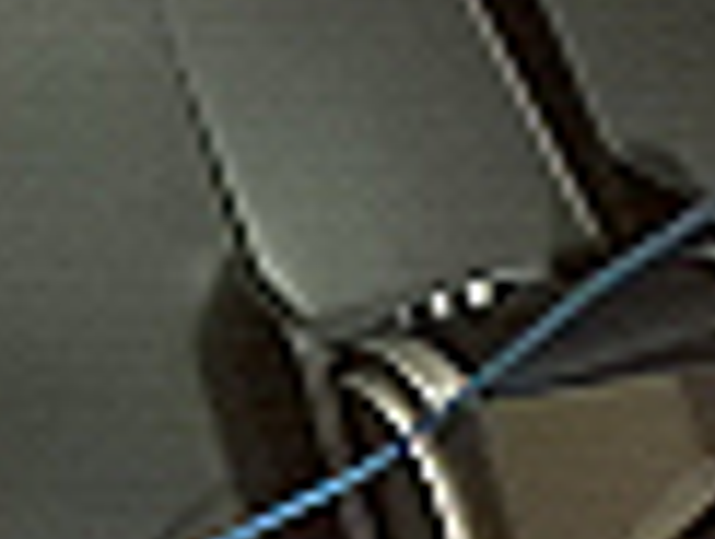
how far between the spot at pixel 509,251 and the spot at pixel 322,439
Measure in cm. Roughly is fine. Just the number.

17

What distance is the spot at pixel 87,240 from the camera at (cm)? Roughly is fine. Just the number.

42

Tell me the distance from the viewpoint to the spot at pixel 123,111. Measure in cm. Roughly is fine. Just the number.

44

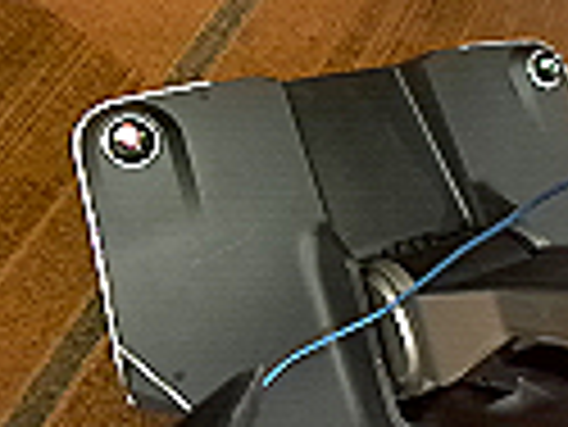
how far between the spot at pixel 65,388 and the spot at pixel 352,329
Measure in cm. Roughly is fine. Just the number.

51

What distance is the spot at pixel 447,329 from the camera at (cm)? Roughly is fine. Just the number.

31

Tell me the distance from the viewpoint to the spot at pixel 215,29. Measure in cm. Roughly is fine. Just the number.

77

